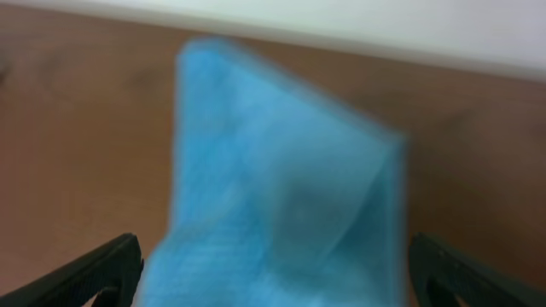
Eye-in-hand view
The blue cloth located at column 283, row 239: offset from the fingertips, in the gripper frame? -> 1.0 cm to the right, 8.4 cm down, 10.1 cm forward
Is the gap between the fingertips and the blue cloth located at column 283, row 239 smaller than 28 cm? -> yes
